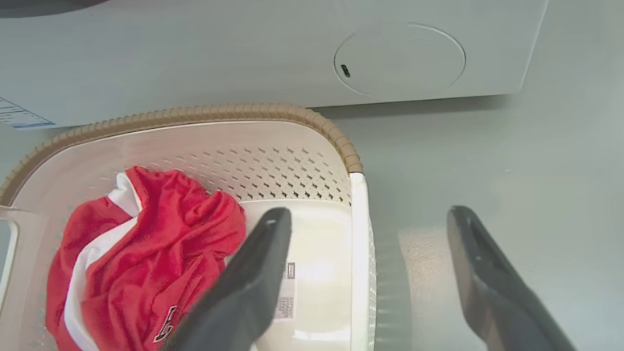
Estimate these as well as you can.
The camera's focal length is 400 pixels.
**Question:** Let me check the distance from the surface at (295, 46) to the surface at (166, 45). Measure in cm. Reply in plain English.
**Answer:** Straight-line distance, the surface at (295, 46) to the surface at (166, 45): 10.6 cm.

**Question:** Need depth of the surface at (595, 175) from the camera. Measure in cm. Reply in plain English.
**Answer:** The surface at (595, 175) appears at a camera distance of 31.0 cm.

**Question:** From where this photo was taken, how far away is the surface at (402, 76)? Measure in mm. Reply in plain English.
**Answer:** Measured from the camera, the surface at (402, 76) is 353 mm away.

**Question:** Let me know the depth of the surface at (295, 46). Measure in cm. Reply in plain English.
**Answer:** From where the picture was taken, the surface at (295, 46) is about 33.4 cm away.

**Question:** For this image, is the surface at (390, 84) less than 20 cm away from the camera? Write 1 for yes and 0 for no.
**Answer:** 0

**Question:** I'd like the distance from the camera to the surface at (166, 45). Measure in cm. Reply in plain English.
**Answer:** The distance from the camera to the surface at (166, 45) is 35.4 cm.

